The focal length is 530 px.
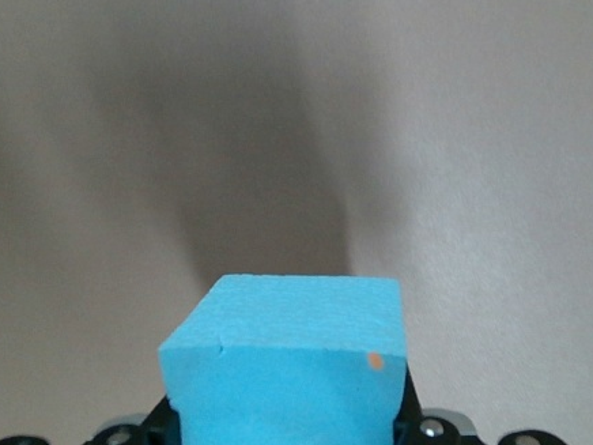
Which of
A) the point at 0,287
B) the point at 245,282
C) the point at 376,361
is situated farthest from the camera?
the point at 0,287

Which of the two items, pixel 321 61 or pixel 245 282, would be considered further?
pixel 321 61

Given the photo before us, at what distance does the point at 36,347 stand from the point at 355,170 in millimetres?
174

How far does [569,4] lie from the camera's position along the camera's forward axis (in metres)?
0.211

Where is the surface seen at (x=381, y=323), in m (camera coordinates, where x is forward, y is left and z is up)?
(0.131, -0.021, -0.025)

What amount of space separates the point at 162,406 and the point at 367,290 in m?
0.062

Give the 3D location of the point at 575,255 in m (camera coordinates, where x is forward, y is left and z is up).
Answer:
(0.228, -0.125, -0.015)

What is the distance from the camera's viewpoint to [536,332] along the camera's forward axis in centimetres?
23.5

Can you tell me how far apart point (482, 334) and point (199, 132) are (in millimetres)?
157

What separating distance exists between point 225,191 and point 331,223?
5.0cm

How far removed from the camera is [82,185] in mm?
247

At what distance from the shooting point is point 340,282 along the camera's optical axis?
16.1 cm

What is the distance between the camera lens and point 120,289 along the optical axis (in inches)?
9.96

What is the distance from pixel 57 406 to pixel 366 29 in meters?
0.229

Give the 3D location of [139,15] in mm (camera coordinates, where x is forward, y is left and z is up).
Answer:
(231, 69, 91)

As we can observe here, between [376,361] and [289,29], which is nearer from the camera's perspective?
[376,361]

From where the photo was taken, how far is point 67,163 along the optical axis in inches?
9.68

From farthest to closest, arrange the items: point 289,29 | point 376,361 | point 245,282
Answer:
point 289,29 → point 245,282 → point 376,361

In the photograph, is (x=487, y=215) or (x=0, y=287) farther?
(x=0, y=287)

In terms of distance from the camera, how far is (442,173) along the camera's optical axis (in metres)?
0.228

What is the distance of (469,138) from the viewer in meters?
0.224

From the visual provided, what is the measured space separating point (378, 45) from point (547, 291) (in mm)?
133

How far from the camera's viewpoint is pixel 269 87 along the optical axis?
23.0 cm
